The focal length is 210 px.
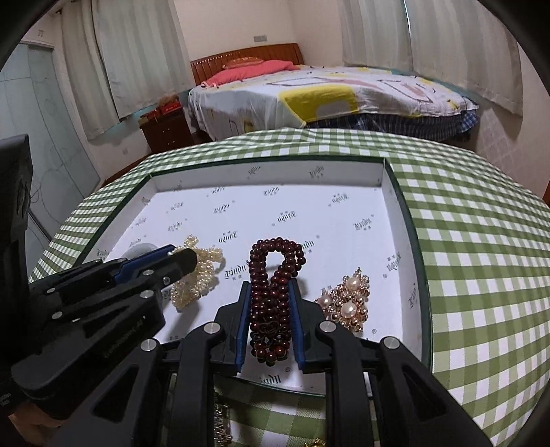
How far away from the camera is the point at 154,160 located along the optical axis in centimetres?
52.0

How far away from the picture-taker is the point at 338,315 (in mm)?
110

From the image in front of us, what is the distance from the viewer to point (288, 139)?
14.39 inches

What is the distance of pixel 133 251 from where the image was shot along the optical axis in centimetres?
19.7

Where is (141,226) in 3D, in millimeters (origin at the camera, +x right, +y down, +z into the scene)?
(-169, -13, 246)

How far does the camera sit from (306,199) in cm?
21.4

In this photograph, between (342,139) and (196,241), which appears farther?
(342,139)

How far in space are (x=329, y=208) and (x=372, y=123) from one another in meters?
0.472

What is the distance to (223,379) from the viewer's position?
11.0 centimetres

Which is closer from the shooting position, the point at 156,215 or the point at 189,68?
the point at 156,215

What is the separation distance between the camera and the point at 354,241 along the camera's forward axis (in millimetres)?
165

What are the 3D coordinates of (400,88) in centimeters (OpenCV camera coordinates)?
(54.1, -59.9, 57.1)

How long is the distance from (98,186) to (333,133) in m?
2.487

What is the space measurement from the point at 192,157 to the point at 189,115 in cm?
208.5

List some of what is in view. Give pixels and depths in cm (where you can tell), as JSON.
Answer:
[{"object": "green checked cloth", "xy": [481, 258]}, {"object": "gold pearl brooch", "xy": [347, 303], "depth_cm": 11.1}, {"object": "dark red beads", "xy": [272, 275]}]

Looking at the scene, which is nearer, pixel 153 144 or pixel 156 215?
pixel 156 215

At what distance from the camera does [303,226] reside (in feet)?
0.617

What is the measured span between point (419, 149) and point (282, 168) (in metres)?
0.299
